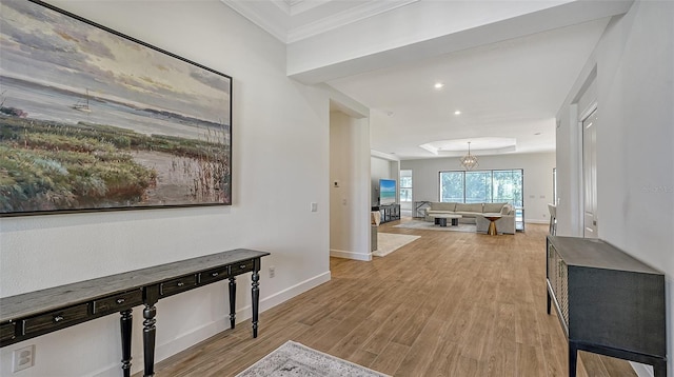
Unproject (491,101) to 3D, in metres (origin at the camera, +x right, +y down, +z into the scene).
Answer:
(2.57, -1.45, 5.00)

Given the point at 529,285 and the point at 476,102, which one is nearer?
the point at 529,285

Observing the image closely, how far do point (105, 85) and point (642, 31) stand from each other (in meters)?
3.42

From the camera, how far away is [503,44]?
312cm

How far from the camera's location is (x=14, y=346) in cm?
155

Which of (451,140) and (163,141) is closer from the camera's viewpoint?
(163,141)

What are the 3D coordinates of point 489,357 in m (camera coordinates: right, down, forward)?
(1.15, 1.28, 2.27)

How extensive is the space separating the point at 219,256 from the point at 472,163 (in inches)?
344

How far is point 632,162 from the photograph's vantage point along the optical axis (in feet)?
6.71

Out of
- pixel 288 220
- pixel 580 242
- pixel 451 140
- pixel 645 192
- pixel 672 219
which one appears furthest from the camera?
pixel 451 140

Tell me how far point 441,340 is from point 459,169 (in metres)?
11.1

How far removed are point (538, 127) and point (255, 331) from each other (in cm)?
743

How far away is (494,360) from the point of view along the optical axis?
7.31 feet

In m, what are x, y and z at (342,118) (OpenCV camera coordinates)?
(0.11, -1.28, 5.49)

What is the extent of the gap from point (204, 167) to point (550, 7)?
2.84 metres

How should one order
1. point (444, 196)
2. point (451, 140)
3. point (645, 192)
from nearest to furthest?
point (645, 192), point (451, 140), point (444, 196)

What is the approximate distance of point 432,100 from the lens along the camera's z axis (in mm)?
4969

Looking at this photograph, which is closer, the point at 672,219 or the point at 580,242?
the point at 672,219

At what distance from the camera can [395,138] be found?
8391 mm

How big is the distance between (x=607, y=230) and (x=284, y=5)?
11.5 feet

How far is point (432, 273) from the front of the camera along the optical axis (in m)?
4.57

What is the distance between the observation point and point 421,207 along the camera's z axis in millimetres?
13180

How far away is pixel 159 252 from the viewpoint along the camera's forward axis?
2186 millimetres
